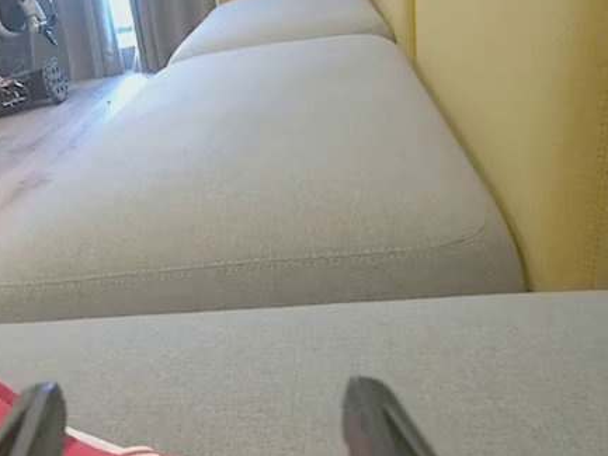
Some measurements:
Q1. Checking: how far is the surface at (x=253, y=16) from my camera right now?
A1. 86.1 inches

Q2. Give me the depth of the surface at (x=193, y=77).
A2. 53.9 inches

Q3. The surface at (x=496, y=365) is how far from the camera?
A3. 15.0 inches

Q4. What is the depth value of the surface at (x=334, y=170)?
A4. 30.3 inches

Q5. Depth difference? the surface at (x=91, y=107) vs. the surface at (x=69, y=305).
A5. 99.6 inches

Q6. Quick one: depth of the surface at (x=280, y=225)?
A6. 26.7 inches

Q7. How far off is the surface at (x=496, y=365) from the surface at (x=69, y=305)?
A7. 16.7 inches

